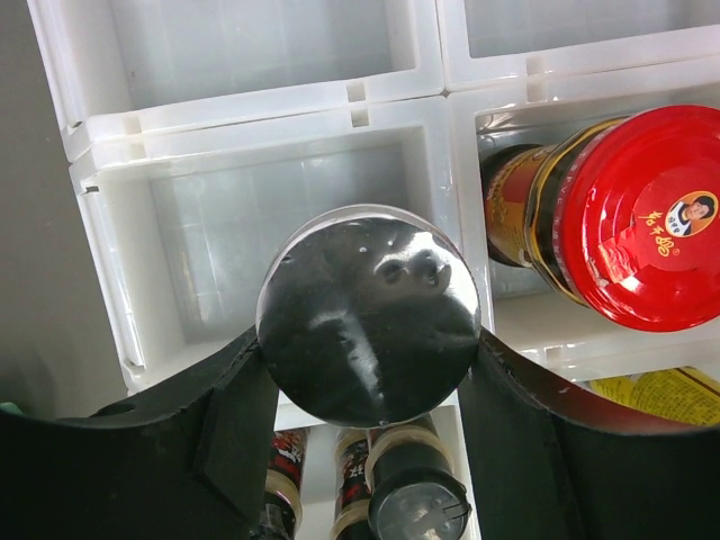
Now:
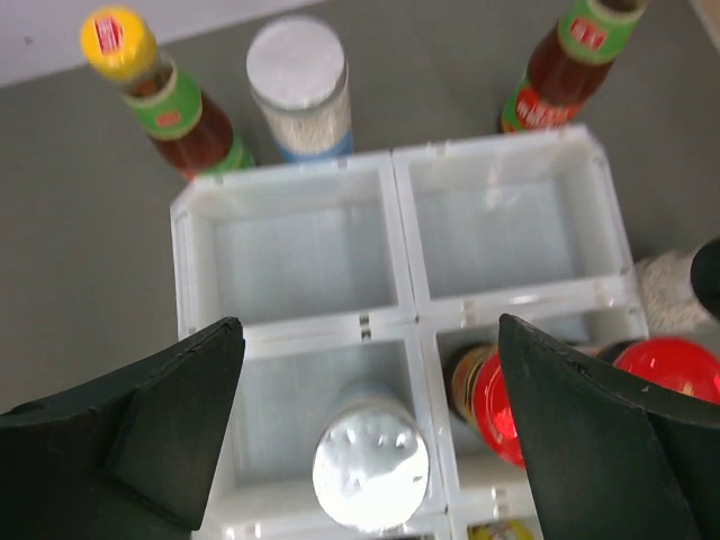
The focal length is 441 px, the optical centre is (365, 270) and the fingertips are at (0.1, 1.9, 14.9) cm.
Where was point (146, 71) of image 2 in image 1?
out of view
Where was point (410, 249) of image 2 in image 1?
out of view
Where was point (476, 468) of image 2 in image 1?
[520, 326]
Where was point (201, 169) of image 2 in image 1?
out of view
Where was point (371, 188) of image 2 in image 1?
out of view
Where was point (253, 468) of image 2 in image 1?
[207, 320]
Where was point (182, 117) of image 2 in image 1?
out of view
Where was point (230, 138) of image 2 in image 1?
out of view
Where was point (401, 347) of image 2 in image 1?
[416, 141]
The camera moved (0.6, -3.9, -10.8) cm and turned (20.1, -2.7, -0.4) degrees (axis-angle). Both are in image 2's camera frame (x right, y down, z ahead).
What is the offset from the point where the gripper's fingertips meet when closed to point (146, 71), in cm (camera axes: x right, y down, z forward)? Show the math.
Same point in image 1: out of view, so can't triangulate
Depth by eye ~ 22.0 cm
Right of the camera ~ -11.1 cm
Down from the camera ~ -10.1 cm
Offset = (right, down, depth) - fingertips = (-11.1, -10.1, 22.0) - (0.1, 1.9, 14.9) = (-11.2, -12.0, 7.1) cm
Is that point where the fingertips would close? no
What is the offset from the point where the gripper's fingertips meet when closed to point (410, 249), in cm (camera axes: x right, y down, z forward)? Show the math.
Same point in image 1: out of view, so can't triangulate
Depth by eye ~ 30.2 cm
Right of the camera = (x - centre x) * depth / focal length = (410 - 365) * 30.2 / 441 = 3.1 cm
Down from the camera = (y - centre y) * depth / focal length = (249 - 270) * 30.2 / 441 = -1.4 cm
Offset = (right, down, depth) - fingertips = (3.1, -1.4, 30.2) - (0.1, 1.9, 14.9) = (3.0, -3.3, 15.3) cm
Is that point where the fingertips would close? no
